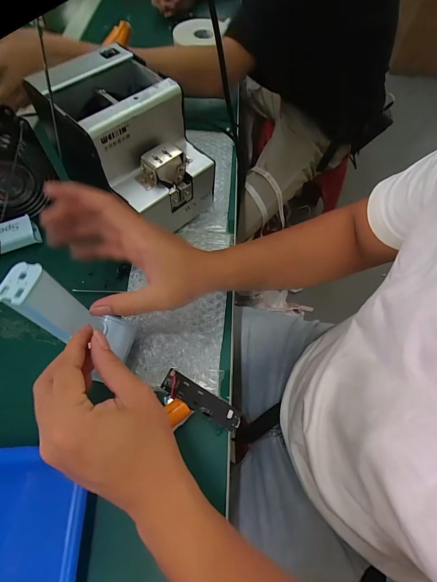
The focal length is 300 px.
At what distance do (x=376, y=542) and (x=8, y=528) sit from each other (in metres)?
0.414

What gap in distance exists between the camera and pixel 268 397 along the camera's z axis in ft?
1.501

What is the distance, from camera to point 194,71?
560 mm

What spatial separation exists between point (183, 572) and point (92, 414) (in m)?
0.117

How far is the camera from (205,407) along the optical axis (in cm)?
30.6

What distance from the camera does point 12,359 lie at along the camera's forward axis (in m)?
0.301

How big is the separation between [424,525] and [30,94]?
1.757 feet

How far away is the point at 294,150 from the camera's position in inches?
32.60

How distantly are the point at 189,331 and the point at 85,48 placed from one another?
1.574ft

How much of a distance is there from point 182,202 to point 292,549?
1.458 ft

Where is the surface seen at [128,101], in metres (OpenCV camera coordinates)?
(-0.096, -0.203, 0.320)

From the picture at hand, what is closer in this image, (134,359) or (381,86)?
(134,359)

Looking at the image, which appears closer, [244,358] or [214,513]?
[214,513]

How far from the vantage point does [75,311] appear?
9.92 inches

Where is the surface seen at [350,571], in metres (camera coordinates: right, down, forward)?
(0.165, 0.351, 0.374)

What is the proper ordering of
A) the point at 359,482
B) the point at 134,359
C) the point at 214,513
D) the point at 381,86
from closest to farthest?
the point at 214,513
the point at 359,482
the point at 134,359
the point at 381,86

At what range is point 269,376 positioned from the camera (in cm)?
47.6

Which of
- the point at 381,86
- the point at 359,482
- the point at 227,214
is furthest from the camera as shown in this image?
the point at 381,86

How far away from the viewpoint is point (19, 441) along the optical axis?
10.97 inches

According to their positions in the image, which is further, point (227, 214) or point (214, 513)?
point (227, 214)

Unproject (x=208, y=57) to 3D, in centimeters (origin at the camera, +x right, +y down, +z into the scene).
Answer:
(-1.7, -40.8, 52.1)

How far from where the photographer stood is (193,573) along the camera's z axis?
19.1 cm

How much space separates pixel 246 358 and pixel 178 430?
0.742 ft
